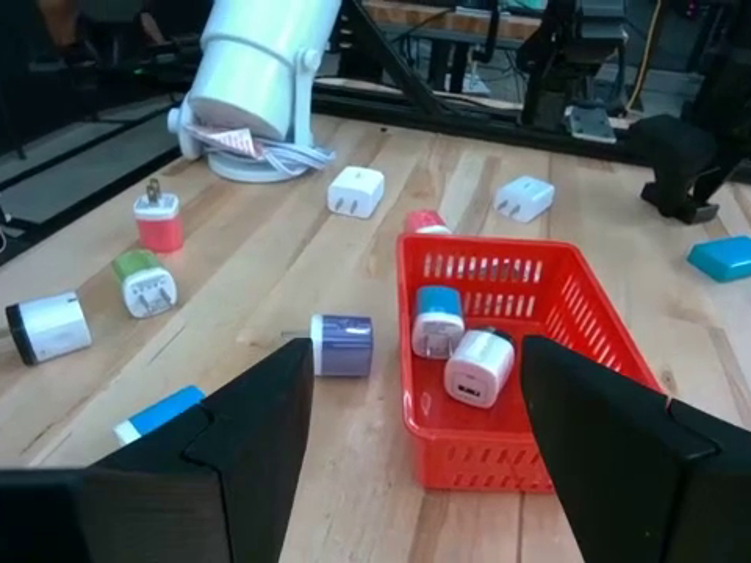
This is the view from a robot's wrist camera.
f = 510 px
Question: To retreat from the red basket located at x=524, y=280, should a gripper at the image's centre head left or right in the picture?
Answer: Left

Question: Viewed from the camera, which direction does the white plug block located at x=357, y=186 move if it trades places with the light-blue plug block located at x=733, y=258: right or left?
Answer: Right

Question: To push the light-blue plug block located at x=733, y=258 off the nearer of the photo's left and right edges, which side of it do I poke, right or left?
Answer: Left

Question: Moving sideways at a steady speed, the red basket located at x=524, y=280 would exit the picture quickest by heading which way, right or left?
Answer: Right

